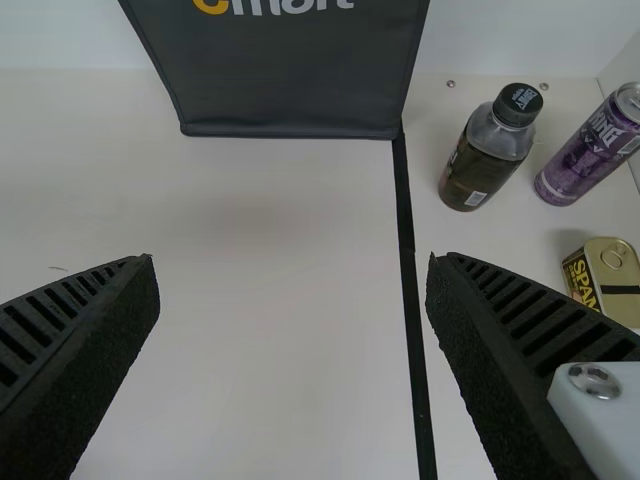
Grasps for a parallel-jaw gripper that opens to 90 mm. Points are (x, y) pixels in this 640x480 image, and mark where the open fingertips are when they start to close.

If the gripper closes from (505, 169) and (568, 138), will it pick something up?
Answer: No

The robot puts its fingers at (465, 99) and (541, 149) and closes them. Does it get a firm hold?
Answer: Yes

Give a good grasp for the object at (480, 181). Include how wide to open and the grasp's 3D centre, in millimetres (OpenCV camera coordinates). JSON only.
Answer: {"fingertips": [[463, 104], [544, 146]], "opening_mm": 86, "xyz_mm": [177, -111, 379]}

